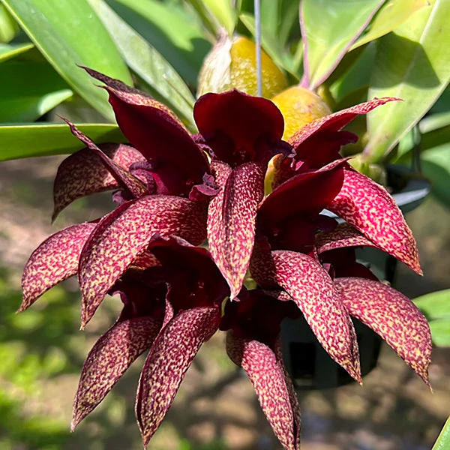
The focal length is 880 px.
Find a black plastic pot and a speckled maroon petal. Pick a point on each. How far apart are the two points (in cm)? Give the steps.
Black plastic pot: at (301, 334), depth ≈ 31.5 cm
Speckled maroon petal: at (170, 364), depth ≈ 22.8 cm
Offset in the image plane ≈ 4.2 cm
Depth offset = 31.5 - 22.8 = 8.7 cm
Distance = sqrt(offset in the image plane^2 + depth offset^2) = sqrt(4.2^2 + 8.7^2) = 9.7 cm
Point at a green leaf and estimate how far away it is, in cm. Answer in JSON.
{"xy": [271, 46], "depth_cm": 30.4}
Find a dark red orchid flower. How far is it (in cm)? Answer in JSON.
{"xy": [329, 247], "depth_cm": 25.6}
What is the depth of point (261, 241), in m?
0.245
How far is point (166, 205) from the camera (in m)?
0.240
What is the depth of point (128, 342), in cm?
24.7
